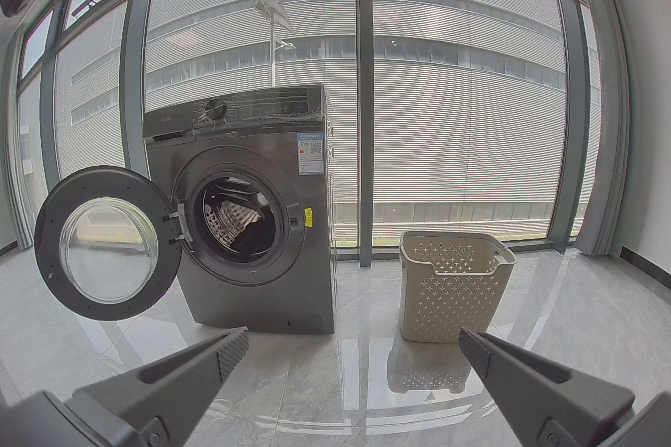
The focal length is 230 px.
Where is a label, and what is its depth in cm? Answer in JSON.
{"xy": [311, 141], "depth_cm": 56.4}
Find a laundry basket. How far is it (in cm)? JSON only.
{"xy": [456, 276], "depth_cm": 62.9}
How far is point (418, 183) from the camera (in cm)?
124.3
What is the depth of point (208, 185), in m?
0.608
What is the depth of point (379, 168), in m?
1.206
